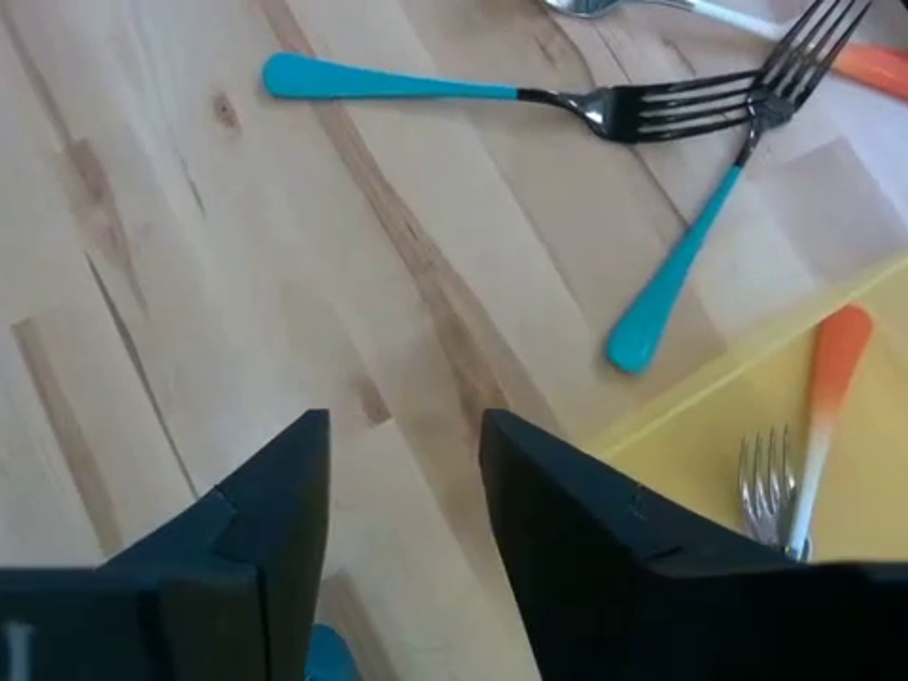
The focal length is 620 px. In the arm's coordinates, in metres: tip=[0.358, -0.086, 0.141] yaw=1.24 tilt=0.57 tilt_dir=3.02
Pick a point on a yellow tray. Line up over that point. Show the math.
Yellow tray: at (895, 405)
Going straight down, the gripper lands at: (435, 455)
Error right in the image: about 0.178 m
Error up in the image: about 0.019 m
Image right, in the arm's axes = (cos(yaw), sin(yaw)) = (cos(1.24), sin(1.24)) = (0.325, 0.946)
Image up, in the arm's axes = (-sin(yaw), cos(yaw)) = (-0.946, 0.325)
Move = error right * image right + error up * image up = 0.178 * (0.325, 0.946) + 0.019 * (-0.946, 0.325) = (0.040, 0.175) m
Target = tip + move = (0.358, -0.086) + (0.040, 0.175) = (0.398, 0.089) m
Length of the move = sqrt(0.040^2 + 0.175^2) = 0.180 m
Lined up before moving (within 0.02 m)? 0.180 >= 0.02, so no
